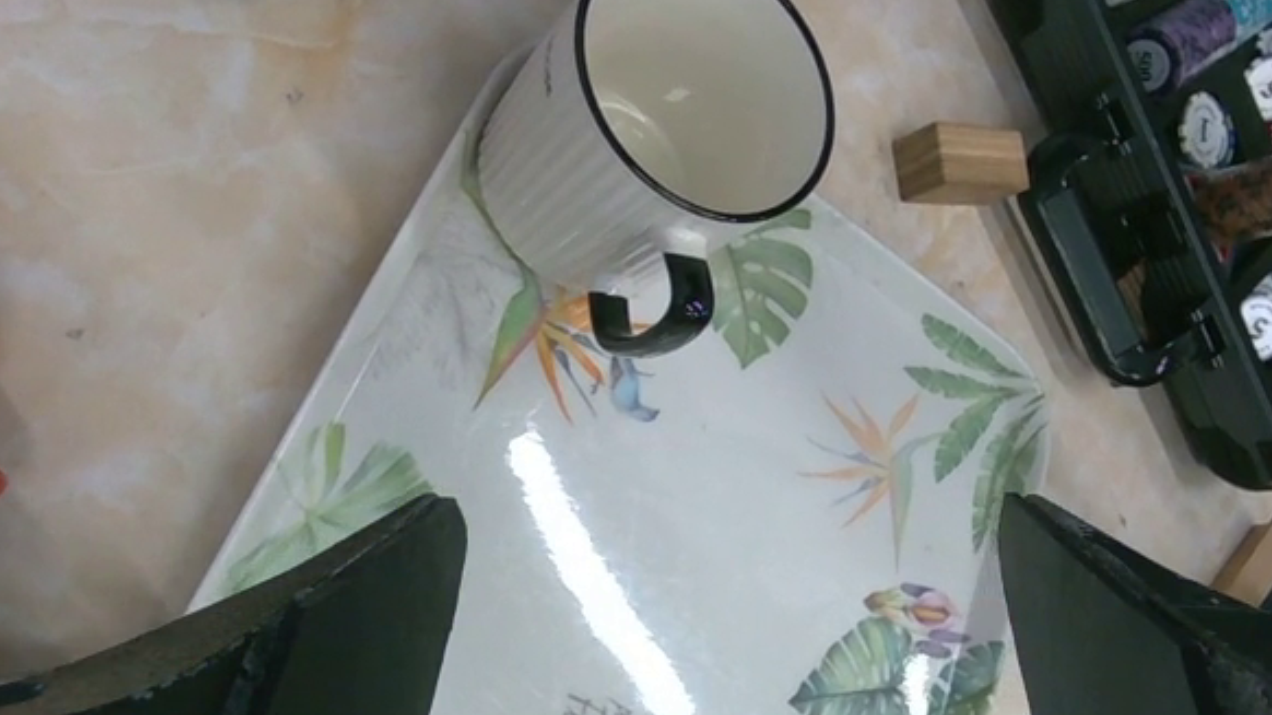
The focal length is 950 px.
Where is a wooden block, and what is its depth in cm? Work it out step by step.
Position in the image: (960, 162)
Endpoints: (894, 163), (1026, 163)
Apparent size = 1026 − 894 = 132 px
Actual size ≈ 6.5 cm
Distance = focal length × actual size ÷ apparent size = 950 × 6.5 ÷ 132 = 46.8 cm
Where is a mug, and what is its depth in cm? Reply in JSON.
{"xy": [656, 136], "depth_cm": 36.5}
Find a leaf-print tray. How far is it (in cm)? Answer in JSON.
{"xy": [722, 665], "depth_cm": 35.9}
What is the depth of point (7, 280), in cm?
26.1
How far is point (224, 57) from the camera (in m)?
0.300
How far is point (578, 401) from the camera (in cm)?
34.3
